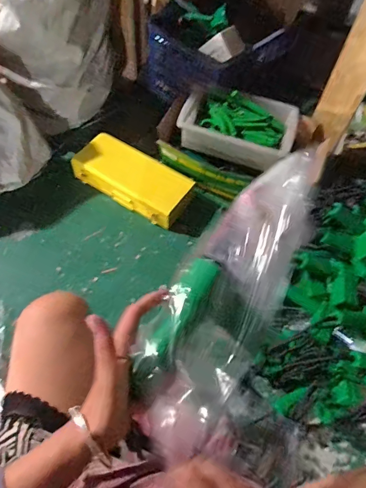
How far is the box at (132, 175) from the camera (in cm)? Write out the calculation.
Endpoints: (77, 152), (182, 210)
True size ≈ 36.7 cm
Size in pixels = sqrt((182 - 77)^2 + (210 - 152)^2) = 120 px
Focal length ≈ 370 px
Distance = focal length * true size / size in pixels = 370 * 36.7 / 120 = 113.2 cm
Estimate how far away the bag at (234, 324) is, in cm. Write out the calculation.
Endpoints: (310, 148), (169, 465)
True size ≈ 37.3 cm
Size in pixels = sqrt((310 - 169)^2 + (465 - 148)^2) = 347 px
Distance = focal length * true size / size in pixels = 370 * 37.3 / 347 = 39.8 cm
